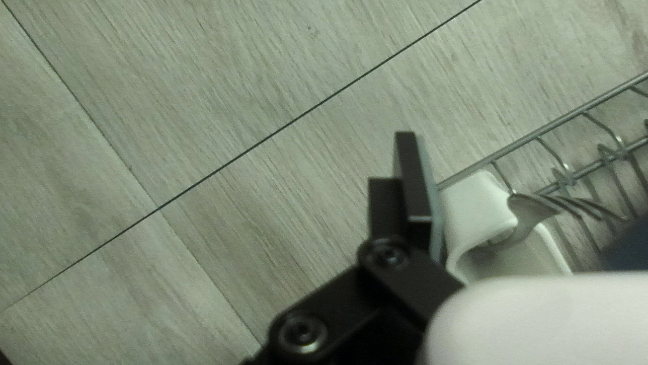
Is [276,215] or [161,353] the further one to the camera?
[161,353]

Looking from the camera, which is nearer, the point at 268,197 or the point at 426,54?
the point at 426,54

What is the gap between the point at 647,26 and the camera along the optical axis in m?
0.275

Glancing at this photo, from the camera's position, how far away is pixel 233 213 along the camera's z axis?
0.338 m

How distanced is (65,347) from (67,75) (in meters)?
0.184

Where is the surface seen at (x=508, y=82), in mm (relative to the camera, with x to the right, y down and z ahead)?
(102, -55, 294)

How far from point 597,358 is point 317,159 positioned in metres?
0.259

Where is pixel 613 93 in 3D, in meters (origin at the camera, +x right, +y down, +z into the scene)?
(0.158, -0.048, 0.285)

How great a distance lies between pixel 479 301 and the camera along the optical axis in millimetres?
78

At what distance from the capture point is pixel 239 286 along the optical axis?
353 mm

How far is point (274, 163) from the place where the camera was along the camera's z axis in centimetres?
32.6

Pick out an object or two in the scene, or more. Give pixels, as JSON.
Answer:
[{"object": "white holder", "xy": [480, 213]}]

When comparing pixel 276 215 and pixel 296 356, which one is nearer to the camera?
pixel 296 356

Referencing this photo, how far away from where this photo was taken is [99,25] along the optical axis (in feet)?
1.037

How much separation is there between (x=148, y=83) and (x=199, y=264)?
0.382 feet

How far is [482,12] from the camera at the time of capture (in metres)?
0.285

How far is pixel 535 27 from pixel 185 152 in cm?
21.3

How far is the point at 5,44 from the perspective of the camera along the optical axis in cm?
32.7
